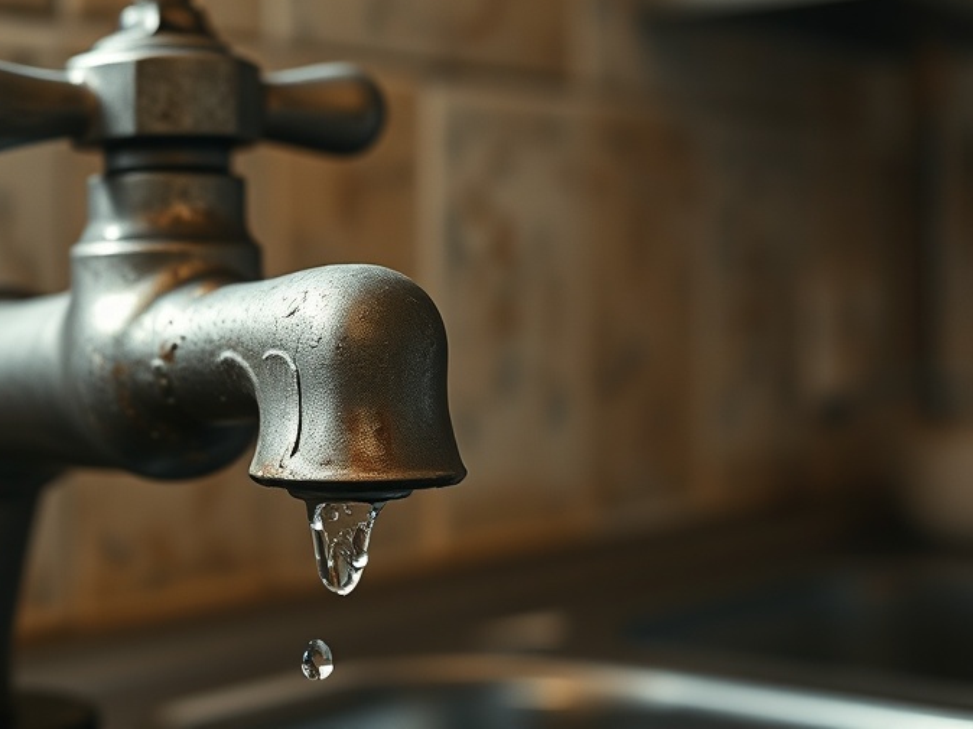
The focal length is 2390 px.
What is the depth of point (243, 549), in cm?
54.3
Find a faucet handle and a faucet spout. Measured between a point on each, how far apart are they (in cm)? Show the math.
Faucet handle: at (2, 106), depth ≈ 35.2 cm
Faucet spout: at (322, 380), depth ≈ 31.5 cm
Offset in the image plane ≈ 6.2 cm
Depth offset = 35.2 - 31.5 = 3.7 cm
Straight-line distance = √(offset in the image plane² + depth offset²) = √(6.2² + 3.7²) = 7.2 cm
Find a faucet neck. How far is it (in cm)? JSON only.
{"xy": [163, 210], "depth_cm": 36.9}
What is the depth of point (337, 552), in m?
0.333
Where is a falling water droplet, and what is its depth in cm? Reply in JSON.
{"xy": [342, 542], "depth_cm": 33.2}
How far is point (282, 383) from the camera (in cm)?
32.1
